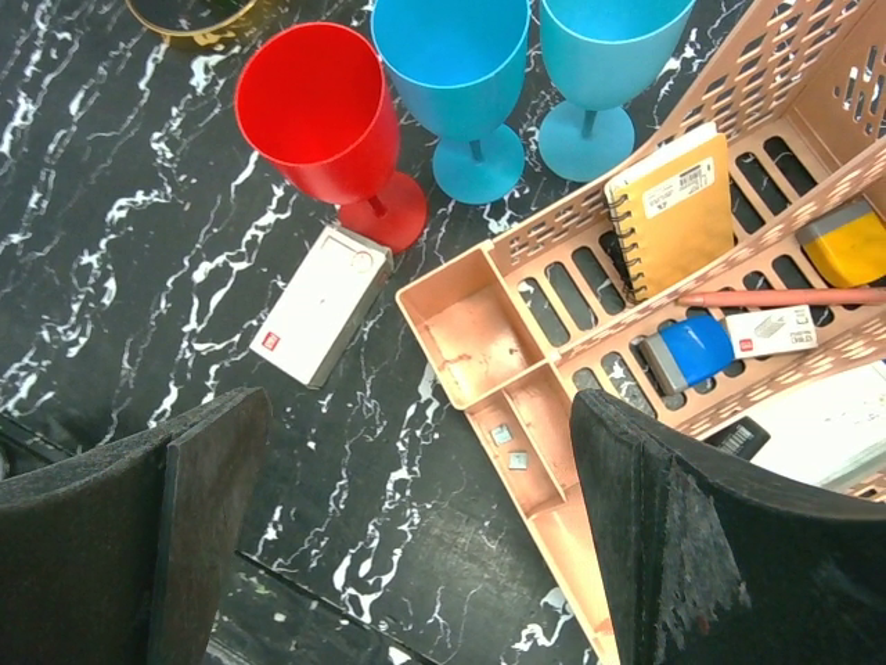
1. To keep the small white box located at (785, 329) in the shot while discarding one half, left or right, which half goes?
left
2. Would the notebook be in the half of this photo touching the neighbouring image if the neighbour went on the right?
yes
